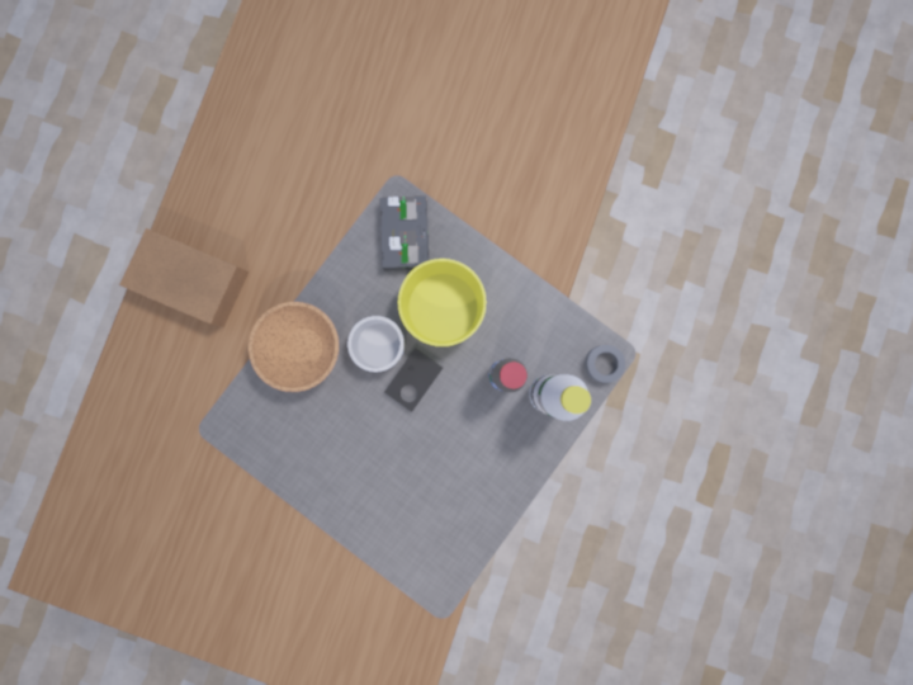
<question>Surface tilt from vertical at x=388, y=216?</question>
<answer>Approx. 90 deg</answer>
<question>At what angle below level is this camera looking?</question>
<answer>Approx. 86 deg</answer>
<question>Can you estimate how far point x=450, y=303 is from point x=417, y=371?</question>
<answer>Approx. 0.10 m</answer>
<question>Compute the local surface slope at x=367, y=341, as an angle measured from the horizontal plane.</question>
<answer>Approx. 1 deg</answer>
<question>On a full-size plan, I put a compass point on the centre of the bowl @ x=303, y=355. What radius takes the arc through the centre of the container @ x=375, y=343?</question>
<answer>Approx. 0.10 m</answer>
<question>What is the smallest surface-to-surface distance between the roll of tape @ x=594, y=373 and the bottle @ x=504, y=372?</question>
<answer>Approx. 0.09 m</answer>
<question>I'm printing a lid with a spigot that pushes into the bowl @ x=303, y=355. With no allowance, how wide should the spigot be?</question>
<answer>Approx. 0.11 m</answer>
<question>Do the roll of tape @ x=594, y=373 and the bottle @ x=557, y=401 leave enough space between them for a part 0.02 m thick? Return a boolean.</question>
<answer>True</answer>
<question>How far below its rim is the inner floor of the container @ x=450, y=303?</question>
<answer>Approx. 0.05 m</answer>
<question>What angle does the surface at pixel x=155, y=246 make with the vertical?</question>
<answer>Approx. 90 deg</answer>
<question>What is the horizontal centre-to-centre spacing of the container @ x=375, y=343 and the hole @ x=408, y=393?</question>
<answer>Approx. 0.08 m</answer>
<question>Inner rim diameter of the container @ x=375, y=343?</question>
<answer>Approx. 0.06 m</answer>
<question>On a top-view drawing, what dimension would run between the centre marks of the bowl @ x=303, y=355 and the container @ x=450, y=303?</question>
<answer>Approx. 0.20 m</answer>
